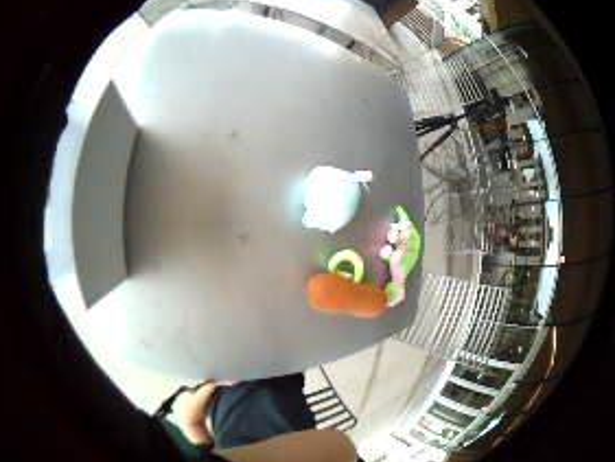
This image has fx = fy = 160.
Which is closer to where the photo was taken from, the surface at <392, 283> or the surface at <401, 307>? surface at <392, 283>
How far into the scene is the surface at <274, 307>, counting from the camera? Report lengths in cm. Number only. 33.7
If I drew a straight line from the surface at <274, 307> to the surface at <300, 347>, how long would it be? Report lengths in cm. Number only. 14.2
Estimate the true distance between the surface at <305, 106> and the surface at <305, 139>. Report lengths in cm. Number only. 9.9
